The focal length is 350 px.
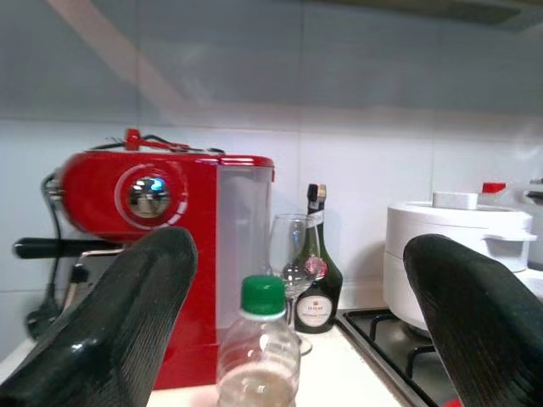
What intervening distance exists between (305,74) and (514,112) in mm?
524

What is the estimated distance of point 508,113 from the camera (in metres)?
0.79

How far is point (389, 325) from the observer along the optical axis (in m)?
0.54

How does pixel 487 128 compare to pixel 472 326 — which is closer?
pixel 472 326

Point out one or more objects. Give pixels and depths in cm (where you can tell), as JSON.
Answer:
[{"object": "coffee machine", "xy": [152, 213], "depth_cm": 36.3}, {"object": "rice cooker", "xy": [452, 222], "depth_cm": 43.6}, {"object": "black hob", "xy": [382, 326], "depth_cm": 53.9}, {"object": "clear bottle", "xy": [258, 348]}, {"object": "wine bottle", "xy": [317, 272], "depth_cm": 53.1}]

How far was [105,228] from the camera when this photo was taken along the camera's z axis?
1.172ft

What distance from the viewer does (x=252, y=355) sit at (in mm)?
223

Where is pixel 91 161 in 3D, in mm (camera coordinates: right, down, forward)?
(-188, -42, 353)

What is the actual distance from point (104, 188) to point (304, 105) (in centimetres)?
40.3

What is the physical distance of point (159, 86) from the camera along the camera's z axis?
57.5cm

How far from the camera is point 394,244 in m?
0.50

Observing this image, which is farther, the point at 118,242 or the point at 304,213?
the point at 304,213

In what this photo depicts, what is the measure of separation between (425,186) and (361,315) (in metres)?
0.32

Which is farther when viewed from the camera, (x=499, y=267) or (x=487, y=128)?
(x=487, y=128)

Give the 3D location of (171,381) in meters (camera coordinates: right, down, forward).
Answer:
(-0.117, 0.206, 0.394)

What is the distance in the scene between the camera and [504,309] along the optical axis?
0.202 ft

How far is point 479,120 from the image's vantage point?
0.77 m

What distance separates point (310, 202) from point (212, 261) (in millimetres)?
219
